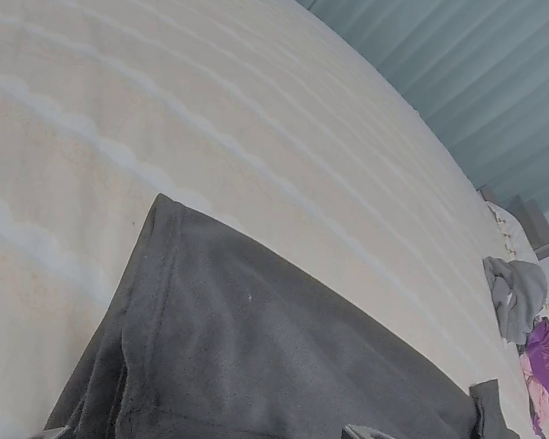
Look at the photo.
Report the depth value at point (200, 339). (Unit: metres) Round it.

0.12 m

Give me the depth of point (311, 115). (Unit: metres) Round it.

0.37 m

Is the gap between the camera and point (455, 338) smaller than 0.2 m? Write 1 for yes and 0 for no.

0

